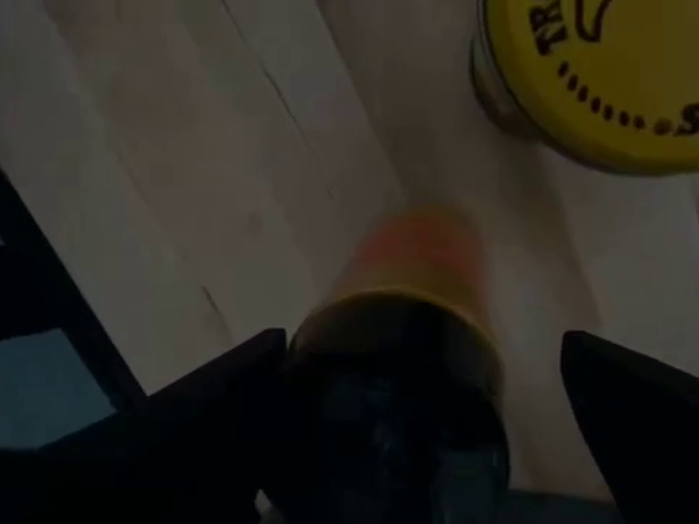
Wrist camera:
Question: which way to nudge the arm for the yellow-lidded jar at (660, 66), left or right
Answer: For the yellow-lidded jar at (660, 66), it's right.

